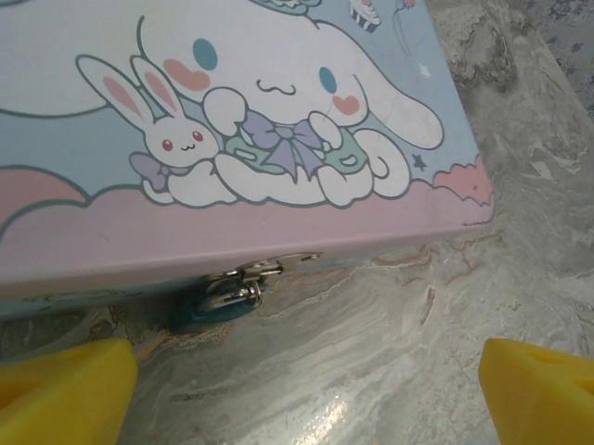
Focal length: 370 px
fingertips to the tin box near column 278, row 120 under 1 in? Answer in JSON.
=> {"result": false}
